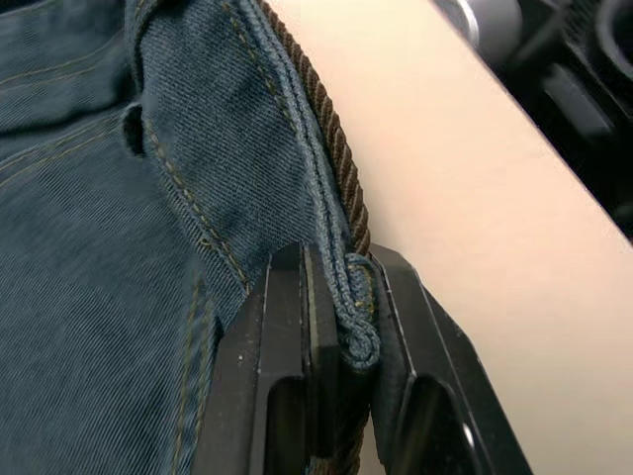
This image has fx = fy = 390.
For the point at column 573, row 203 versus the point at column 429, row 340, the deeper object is the point at column 573, row 203.
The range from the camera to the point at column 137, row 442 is ten centimetres.
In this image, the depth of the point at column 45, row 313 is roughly eleven centimetres.
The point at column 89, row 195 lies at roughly thirteen centimetres from the camera.
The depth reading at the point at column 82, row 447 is ten centimetres.
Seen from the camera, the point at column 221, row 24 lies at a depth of ten centimetres.
